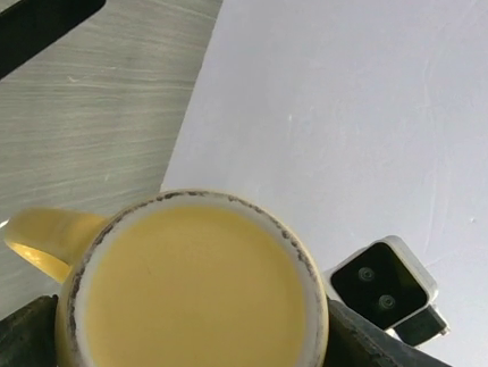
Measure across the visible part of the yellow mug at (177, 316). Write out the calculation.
Actual size ≈ 6.8 cm
Edge pixels: (59, 366), (312, 261)
Size in pixels = √((312 − 59)² + (366 − 261)²) = 274 px
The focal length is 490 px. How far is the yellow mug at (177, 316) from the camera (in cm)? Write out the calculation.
Depth = focal length × actual size ÷ size in pixels = 490 × 6.8 ÷ 274 = 12.2 cm
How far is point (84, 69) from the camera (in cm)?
46.0
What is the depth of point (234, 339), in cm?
11.7
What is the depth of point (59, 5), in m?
0.34
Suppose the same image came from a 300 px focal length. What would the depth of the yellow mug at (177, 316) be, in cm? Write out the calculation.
Depth = focal length × actual size ÷ size in pixels = 300 × 6.8 ÷ 274 = 7.4 cm
